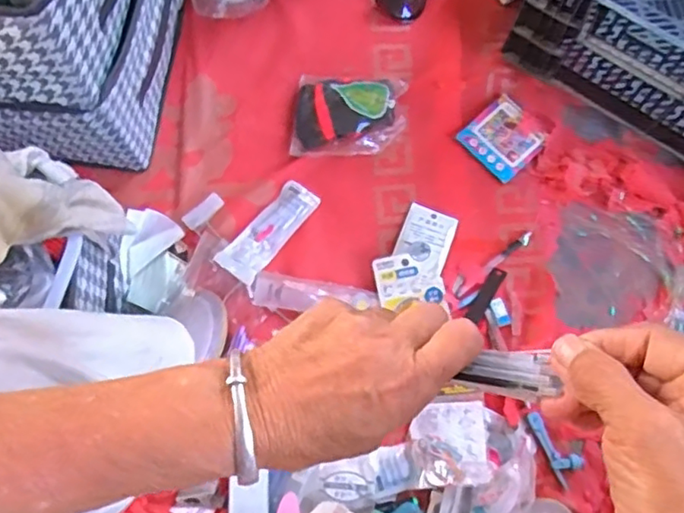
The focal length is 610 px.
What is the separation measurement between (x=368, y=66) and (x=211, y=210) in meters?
0.305

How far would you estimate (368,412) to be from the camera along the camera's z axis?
10.50 inches

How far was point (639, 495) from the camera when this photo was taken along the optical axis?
21.5 centimetres

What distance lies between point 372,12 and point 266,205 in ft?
1.089

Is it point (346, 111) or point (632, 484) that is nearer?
point (632, 484)

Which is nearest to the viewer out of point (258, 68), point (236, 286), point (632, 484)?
point (632, 484)

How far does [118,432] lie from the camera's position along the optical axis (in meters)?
0.256

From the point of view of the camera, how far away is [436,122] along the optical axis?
0.821 meters

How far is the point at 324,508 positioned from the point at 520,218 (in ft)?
1.410

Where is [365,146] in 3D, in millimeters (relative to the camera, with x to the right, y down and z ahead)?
(32, -146, 803)

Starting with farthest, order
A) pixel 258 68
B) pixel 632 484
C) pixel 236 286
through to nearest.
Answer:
pixel 258 68
pixel 236 286
pixel 632 484

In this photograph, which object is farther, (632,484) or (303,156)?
(303,156)

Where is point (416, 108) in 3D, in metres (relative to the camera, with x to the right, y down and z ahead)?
(0.101, -0.201, 0.821)

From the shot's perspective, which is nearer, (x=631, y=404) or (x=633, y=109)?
(x=631, y=404)

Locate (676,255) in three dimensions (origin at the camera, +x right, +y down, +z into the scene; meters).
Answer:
(0.428, -0.001, 0.775)

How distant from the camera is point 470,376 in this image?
0.912ft

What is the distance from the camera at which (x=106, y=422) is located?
0.257 meters

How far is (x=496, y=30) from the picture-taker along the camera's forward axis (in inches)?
33.89

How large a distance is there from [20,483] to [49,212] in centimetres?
30.9

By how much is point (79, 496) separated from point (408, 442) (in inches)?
20.17

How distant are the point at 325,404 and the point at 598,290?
60.7cm

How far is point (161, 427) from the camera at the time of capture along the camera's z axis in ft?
0.850

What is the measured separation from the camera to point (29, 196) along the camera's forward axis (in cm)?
50.5
